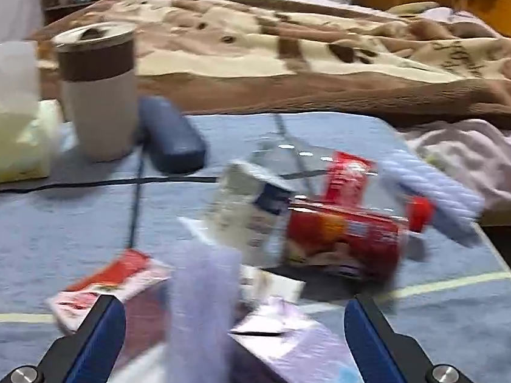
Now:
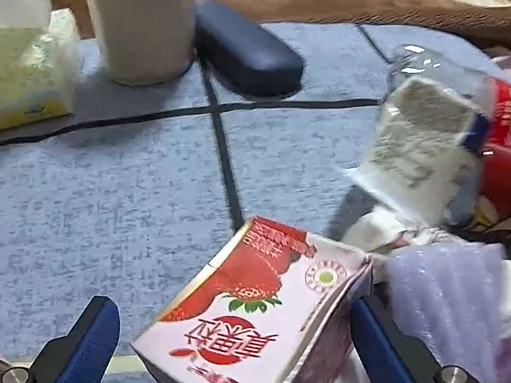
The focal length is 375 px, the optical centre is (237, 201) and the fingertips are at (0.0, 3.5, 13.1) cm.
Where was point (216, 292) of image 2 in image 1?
[93, 282]
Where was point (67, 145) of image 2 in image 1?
[41, 197]
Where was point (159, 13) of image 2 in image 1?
[109, 112]
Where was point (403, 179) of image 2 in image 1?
[217, 225]
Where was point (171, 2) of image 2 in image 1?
[118, 105]
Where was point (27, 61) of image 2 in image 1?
[21, 138]
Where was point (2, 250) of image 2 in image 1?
out of view
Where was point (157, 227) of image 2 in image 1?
[83, 250]
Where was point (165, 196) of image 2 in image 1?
[92, 233]
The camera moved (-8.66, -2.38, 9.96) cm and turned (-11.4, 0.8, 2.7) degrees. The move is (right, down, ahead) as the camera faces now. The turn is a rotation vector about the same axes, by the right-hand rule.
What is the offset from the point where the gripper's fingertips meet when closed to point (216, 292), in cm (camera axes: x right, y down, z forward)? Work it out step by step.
In image 1: (93, 282)
Lens distortion: too large to triangulate
Depth: about 11.3 cm
Right of the camera = (x - centre x) * depth / focal length = (216 - 237) * 11.3 / 375 = -0.6 cm
Down from the camera = (y - centre y) * depth / focal length = (292 - 201) * 11.3 / 375 = 2.7 cm
Offset = (right, down, depth) - fingertips = (-0.6, 2.7, 11.3) - (0.0, 3.5, 13.1) = (-0.6, -0.8, -1.8) cm
Between the fingers? maybe
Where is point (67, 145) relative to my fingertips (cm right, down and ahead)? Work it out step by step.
In image 1: (41, 197)
Lens distortion: too large to triangulate
Depth: about 21.8 cm
Right of the camera: about -10.8 cm
Down from the camera: about -3.5 cm
Offset = (right, down, depth) - fingertips = (-10.8, -3.5, 21.8) - (0.0, 3.5, 13.1) = (-10.8, -7.0, 8.7) cm
Between the fingers? no
